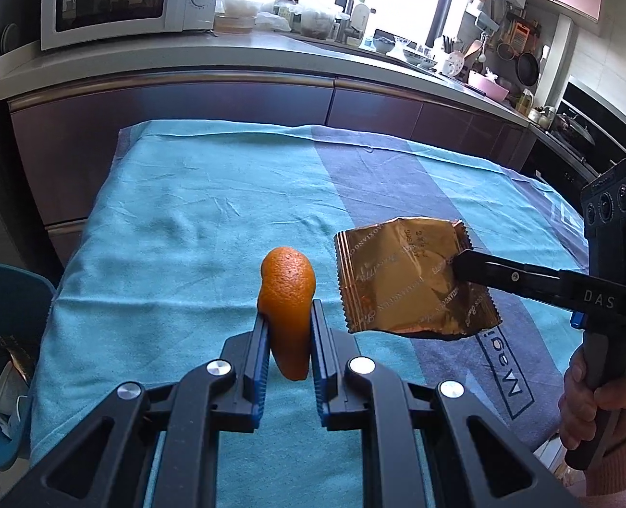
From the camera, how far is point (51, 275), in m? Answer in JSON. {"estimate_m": 0.546}
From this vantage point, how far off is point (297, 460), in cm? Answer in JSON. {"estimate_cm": 12.6}
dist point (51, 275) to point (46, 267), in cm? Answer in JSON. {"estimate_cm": 3.3}
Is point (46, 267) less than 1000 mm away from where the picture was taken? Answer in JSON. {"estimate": true}
